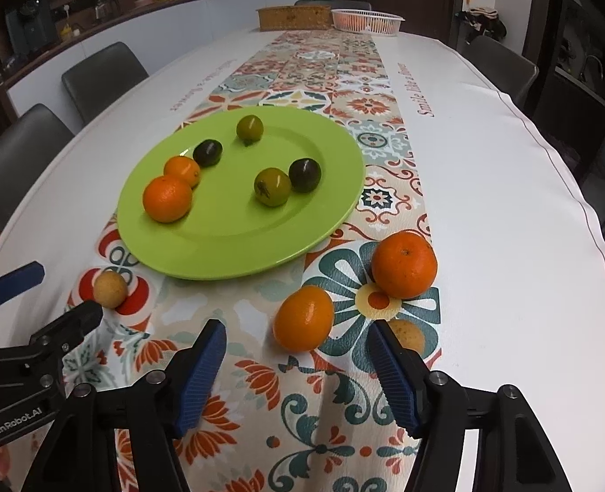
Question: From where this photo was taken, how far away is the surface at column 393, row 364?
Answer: The surface at column 393, row 364 sits about 8.9 cm away.

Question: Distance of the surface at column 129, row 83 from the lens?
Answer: Roughly 80.4 cm from the viewpoint.

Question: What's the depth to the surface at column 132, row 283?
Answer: Close to 17.7 cm.

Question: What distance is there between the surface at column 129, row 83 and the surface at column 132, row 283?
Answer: I get 110.9 cm.

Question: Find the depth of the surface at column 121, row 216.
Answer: Depth: 19.2 cm.

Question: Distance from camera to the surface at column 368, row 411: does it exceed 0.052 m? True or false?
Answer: true

